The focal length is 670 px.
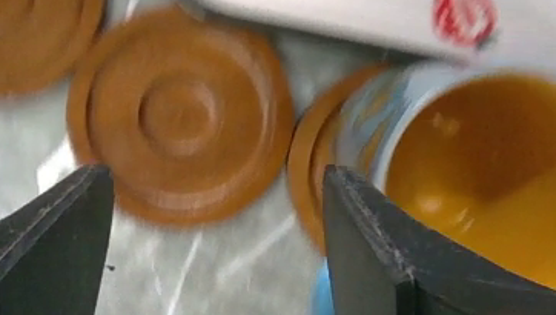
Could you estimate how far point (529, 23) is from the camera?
336mm

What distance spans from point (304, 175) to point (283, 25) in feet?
0.241

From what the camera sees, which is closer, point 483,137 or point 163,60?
point 483,137

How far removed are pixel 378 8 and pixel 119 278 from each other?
0.187m

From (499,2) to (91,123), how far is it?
0.212m

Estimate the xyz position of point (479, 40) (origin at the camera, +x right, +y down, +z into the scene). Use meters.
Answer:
(0.100, -0.059, 0.335)

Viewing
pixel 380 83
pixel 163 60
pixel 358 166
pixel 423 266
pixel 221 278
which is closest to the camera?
pixel 423 266

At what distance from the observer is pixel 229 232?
338 mm

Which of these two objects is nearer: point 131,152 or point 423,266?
point 423,266

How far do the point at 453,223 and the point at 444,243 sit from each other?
22.9 cm

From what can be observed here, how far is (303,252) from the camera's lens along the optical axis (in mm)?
342

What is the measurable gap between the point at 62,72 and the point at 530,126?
210 mm

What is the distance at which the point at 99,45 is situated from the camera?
31.6cm

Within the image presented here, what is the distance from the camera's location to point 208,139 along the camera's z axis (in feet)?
1.069

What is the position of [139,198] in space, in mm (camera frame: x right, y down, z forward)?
(-68, 20, 326)

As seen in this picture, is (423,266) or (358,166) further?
(358,166)

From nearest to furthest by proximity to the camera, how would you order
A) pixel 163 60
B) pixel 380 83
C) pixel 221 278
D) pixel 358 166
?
pixel 358 166, pixel 380 83, pixel 163 60, pixel 221 278

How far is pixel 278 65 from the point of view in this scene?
0.322m

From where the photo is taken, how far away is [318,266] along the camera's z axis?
344 millimetres

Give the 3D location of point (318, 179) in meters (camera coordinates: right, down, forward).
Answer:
(0.019, 0.010, 0.329)

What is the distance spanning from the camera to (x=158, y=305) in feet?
1.111

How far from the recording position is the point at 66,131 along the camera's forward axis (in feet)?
1.071

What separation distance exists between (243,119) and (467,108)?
0.343 feet
